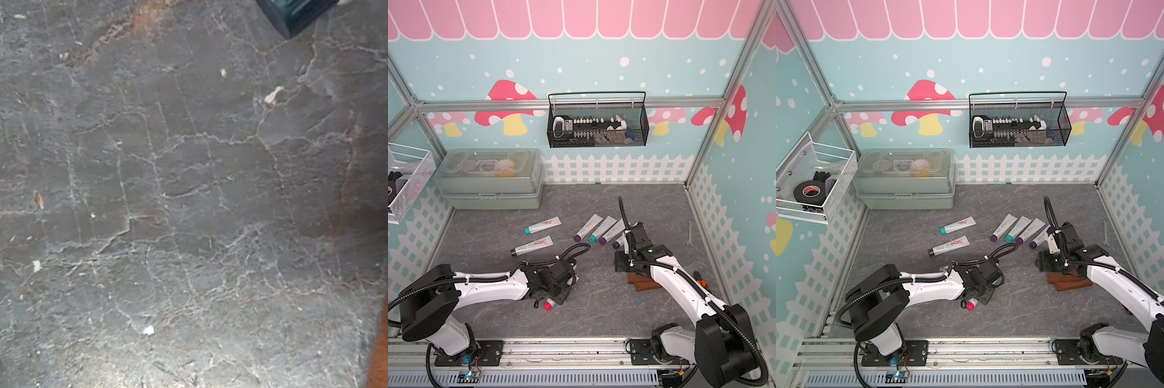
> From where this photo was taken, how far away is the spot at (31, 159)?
20.1 cm
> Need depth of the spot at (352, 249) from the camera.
16.2 cm
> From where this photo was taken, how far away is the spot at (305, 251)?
16.7 cm
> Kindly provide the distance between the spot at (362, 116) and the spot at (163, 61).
7.5 cm
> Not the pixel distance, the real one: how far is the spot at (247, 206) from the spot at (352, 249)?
4.0 cm
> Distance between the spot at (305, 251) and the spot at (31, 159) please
11.4 cm
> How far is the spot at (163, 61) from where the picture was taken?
18.3 cm
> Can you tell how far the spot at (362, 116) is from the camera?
16.0 cm
